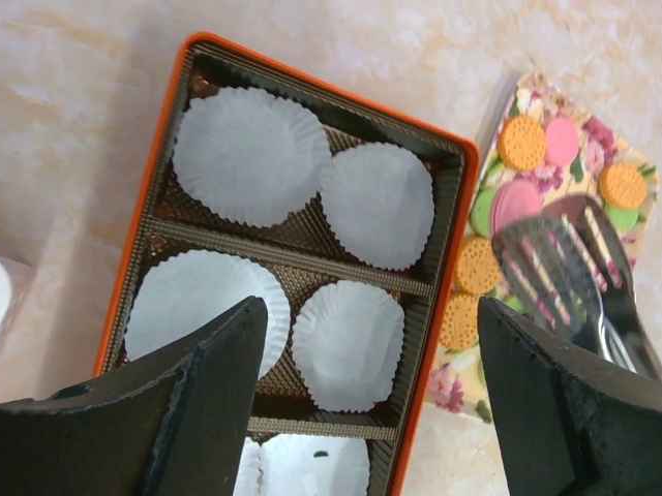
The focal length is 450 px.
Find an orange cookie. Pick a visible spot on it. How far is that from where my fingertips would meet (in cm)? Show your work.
Where the fingertips would meet: at (370, 306), depth ~ 14.9 cm
Orange cookie: at (522, 134), depth ~ 38.5 cm
Forward = object depth - fingertip depth = 38.5 - 14.9 = 23.6 cm
Right of the fingertips ~ 13.2 cm
Down from the fingertips ~ -11.7 cm
Total distance = sqrt(forward**2 + right**2 + down**2) = sqrt(23.6**2 + 13.2**2 + (-11.7)**2) = 29.5 cm
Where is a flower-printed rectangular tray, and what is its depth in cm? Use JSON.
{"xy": [538, 100], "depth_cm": 40.3}
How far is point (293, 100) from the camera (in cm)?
28.7
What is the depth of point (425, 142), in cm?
31.5
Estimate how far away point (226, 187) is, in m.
0.292
